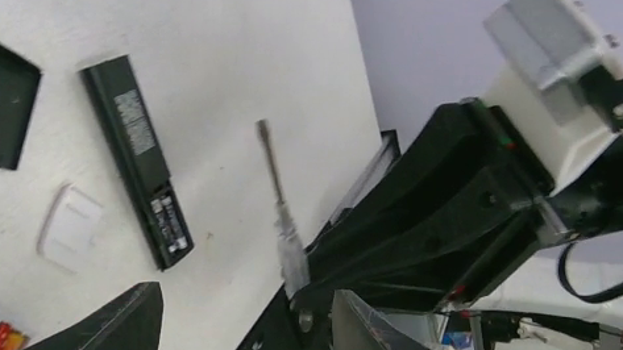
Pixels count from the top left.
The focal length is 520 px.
[request] What's the spacing between the jaw tips and the screwdriver, in meters? Just the number.
[reply] 0.115
